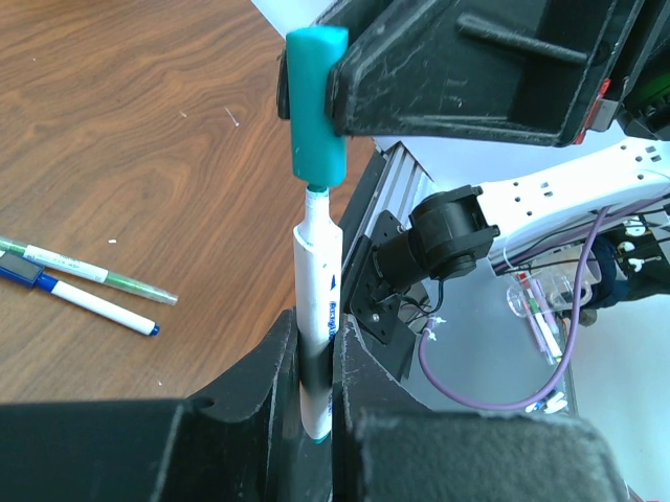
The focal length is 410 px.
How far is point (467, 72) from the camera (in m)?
0.100
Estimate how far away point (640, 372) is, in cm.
216.3
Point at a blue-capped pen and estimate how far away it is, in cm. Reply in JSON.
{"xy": [19, 271], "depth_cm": 24.4}
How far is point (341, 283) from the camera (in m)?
0.467
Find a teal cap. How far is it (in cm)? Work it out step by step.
Position in the image: (315, 47)
Edges: (317, 26), (317, 185)
Span in the image = 185 - 26 = 159 px
True span ~ 3.0 cm
Distance from the camera = focal length * true span / span in the image = 410 * 3.0 / 159 = 7.7 cm
